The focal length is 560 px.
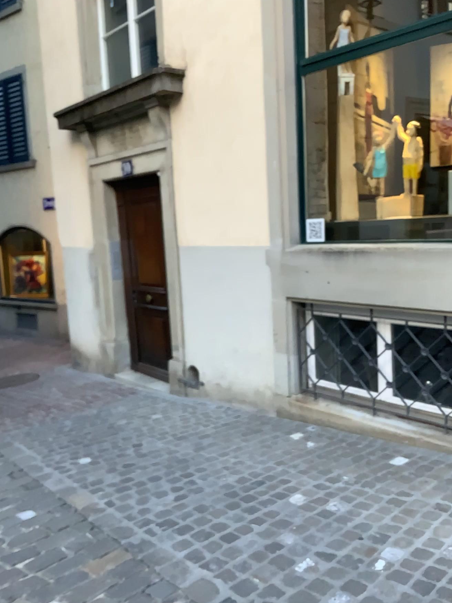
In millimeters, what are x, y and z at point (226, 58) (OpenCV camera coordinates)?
(4, -2026, 4614)

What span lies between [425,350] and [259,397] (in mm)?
1630

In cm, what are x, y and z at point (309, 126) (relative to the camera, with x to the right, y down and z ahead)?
(73, -153, 482)

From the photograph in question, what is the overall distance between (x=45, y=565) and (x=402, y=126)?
3.64 meters

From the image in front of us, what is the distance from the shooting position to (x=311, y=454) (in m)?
3.68

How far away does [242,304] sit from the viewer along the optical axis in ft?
16.0

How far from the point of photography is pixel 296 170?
14.1ft

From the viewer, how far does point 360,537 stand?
2612mm

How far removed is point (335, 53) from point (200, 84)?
1.41m

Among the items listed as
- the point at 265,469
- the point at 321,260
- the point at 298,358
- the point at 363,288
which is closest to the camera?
the point at 265,469

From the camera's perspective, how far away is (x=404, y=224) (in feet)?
12.9

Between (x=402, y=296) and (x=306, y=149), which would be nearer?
(x=402, y=296)

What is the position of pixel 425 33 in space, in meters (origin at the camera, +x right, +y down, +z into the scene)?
(1.26, -1.69, 3.47)

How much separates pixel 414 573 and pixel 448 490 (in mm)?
762

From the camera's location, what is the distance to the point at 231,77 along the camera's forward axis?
4.59 meters

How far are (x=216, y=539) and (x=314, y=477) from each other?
81 cm

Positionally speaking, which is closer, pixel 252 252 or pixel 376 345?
pixel 376 345

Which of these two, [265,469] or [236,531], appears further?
[265,469]

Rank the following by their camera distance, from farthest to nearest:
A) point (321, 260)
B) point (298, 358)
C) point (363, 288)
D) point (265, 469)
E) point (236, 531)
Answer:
point (298, 358) → point (321, 260) → point (363, 288) → point (265, 469) → point (236, 531)

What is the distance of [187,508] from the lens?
3.09 metres

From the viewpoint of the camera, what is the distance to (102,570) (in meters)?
2.58

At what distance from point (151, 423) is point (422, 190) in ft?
9.32

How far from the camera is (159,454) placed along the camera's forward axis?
13.0 feet
